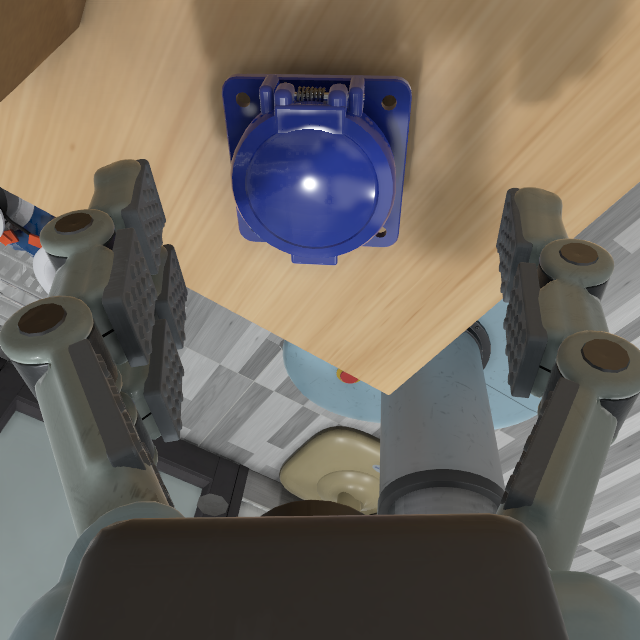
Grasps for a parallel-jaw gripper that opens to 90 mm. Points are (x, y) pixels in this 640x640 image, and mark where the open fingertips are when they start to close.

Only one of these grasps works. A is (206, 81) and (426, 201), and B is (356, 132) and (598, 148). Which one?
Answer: A

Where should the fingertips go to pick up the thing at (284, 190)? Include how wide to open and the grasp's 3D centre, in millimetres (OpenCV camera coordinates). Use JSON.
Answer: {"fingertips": [[207, 146], [436, 154]], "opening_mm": 79, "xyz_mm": [0, -59, 185]}

